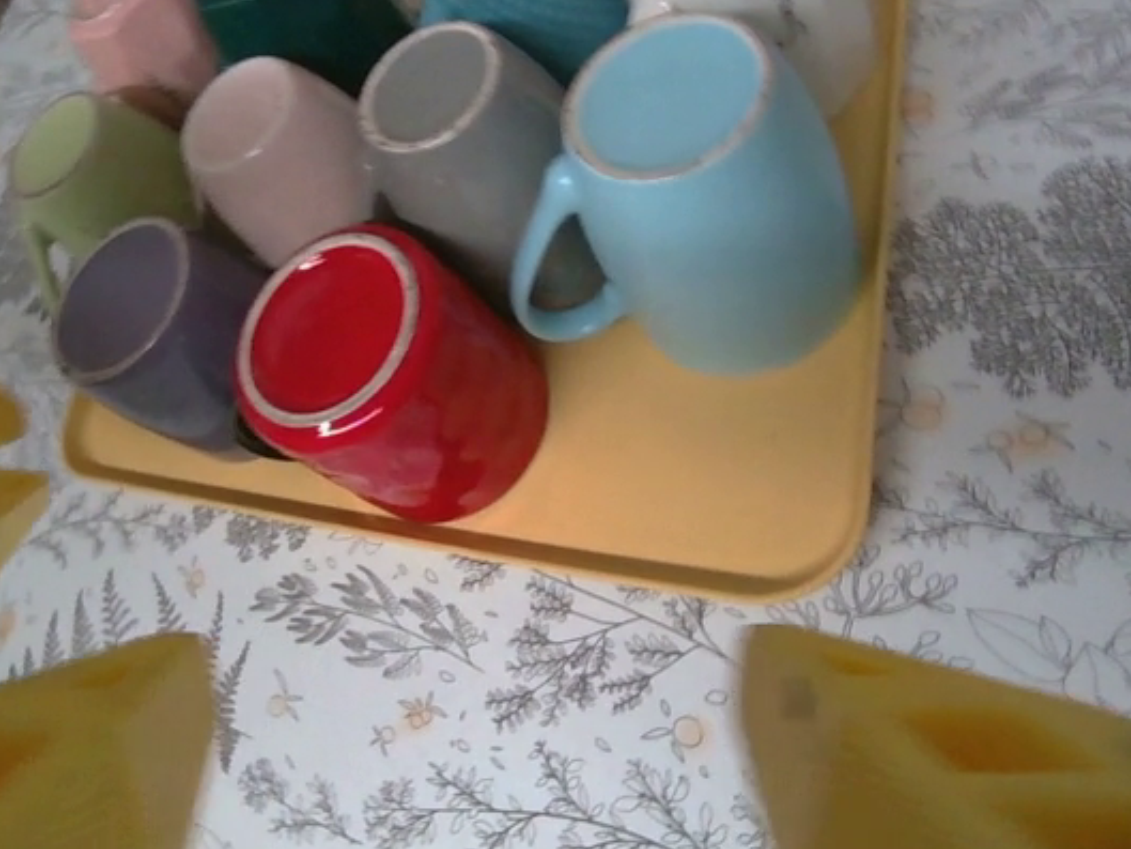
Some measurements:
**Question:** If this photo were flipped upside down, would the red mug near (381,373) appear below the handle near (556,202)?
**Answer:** no

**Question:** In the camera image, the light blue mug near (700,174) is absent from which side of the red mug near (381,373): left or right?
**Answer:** left

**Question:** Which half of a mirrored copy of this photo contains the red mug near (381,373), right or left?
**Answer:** right

